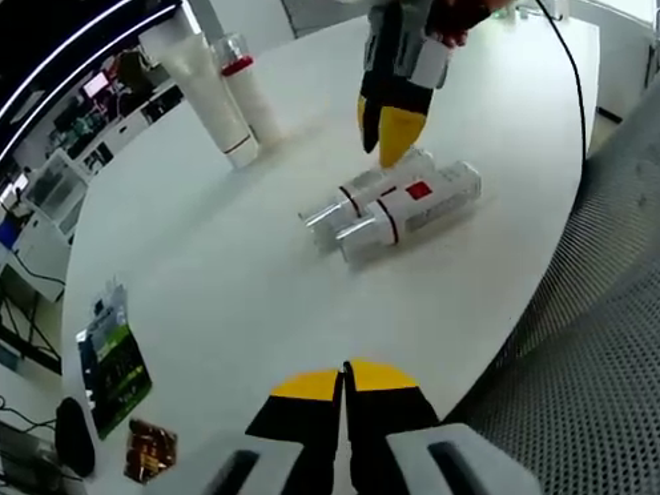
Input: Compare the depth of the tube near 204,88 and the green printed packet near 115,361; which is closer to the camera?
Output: Should be the green printed packet.
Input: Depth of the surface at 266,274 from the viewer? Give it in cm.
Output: I'd estimate 23 centimeters.
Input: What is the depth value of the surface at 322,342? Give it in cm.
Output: Maybe 18 centimeters.
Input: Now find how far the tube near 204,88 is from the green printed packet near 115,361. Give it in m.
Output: Just about 0.31 meters.
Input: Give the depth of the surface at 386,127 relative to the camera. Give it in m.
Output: 0.18 meters from the camera.
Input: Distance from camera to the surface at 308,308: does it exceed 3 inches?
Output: yes
